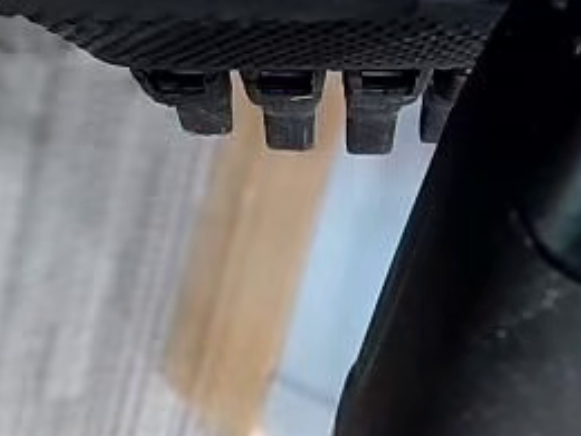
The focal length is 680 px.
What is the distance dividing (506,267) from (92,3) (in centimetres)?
4.8

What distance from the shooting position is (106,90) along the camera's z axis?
0.627m

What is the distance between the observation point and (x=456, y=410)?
73 mm

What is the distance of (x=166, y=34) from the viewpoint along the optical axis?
0.095 metres

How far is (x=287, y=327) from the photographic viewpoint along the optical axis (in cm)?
61.6

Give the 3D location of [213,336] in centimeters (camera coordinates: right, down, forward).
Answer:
(-7.6, 12.0, 70.0)

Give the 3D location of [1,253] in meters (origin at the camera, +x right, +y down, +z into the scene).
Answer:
(-0.254, 0.031, 0.625)

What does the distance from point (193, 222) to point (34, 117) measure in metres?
0.193

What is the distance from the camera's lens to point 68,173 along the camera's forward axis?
632 millimetres

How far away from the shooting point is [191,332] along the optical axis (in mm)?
735

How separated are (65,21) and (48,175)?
57.5 centimetres

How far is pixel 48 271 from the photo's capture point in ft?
2.139

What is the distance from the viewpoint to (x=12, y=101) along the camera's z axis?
0.590 m

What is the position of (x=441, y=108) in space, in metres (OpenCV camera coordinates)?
(0.035, -0.025, 0.152)

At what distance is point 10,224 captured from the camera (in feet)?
2.037

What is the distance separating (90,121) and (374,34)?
1.890ft

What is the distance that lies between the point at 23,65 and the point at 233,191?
227 millimetres

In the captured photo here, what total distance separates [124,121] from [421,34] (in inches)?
23.13
